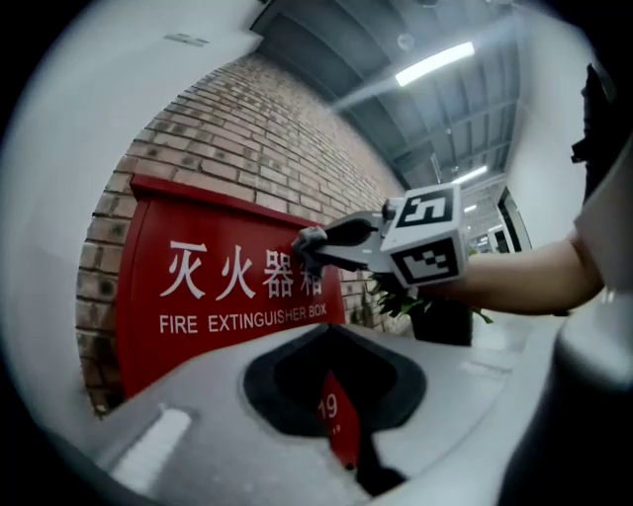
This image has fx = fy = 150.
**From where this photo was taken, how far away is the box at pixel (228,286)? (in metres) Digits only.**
0.159

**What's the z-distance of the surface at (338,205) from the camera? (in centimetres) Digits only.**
76.5

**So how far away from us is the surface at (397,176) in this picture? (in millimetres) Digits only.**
2674

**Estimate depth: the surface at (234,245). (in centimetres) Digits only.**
17.7

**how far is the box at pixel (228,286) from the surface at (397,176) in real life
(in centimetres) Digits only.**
338.8

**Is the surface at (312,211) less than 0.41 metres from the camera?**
No.

